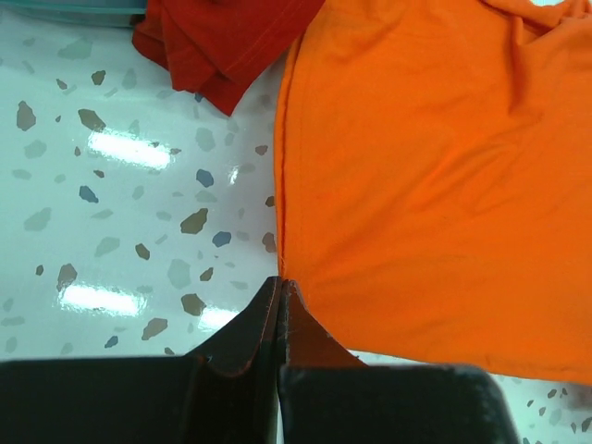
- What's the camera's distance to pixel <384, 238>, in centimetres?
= 31.8
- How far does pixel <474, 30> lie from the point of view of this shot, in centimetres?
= 35.3
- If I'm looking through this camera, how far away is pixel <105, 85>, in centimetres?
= 27.0
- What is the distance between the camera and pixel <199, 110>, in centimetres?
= 29.0
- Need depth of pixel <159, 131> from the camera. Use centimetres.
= 28.2
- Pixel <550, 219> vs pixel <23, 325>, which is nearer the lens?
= pixel <23, 325>
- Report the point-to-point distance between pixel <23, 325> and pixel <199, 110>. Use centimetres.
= 20.4
